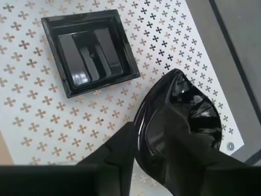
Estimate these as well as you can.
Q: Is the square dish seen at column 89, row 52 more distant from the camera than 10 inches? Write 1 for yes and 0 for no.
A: 0
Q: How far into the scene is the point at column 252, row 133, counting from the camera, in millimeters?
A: roughly 1522 millimeters
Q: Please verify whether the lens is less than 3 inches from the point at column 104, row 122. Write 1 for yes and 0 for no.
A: 0
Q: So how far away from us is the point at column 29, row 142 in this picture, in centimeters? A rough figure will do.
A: roughly 13 centimeters
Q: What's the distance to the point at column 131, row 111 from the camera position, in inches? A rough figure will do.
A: roughly 6 inches
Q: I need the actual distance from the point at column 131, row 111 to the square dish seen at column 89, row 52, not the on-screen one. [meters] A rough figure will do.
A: roughly 0.06 meters
